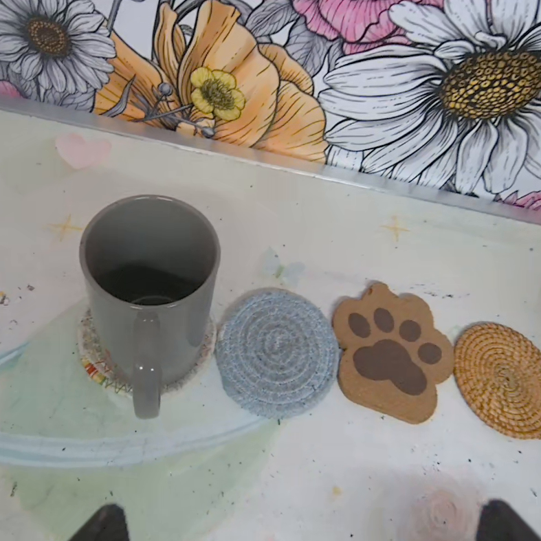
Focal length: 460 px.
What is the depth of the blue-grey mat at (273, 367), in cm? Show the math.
True size ≈ 11.0 cm
Opposite edges: (264, 418), (289, 291)
Size in pixels = √((289 − 264)² + (418 − 291)²) = 129 px
Depth = focal length × true size ÷ size in pixels = 460 × 11.0 ÷ 129 = 39.2 cm
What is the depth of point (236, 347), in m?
0.39
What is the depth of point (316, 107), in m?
0.51
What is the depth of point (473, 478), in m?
0.38
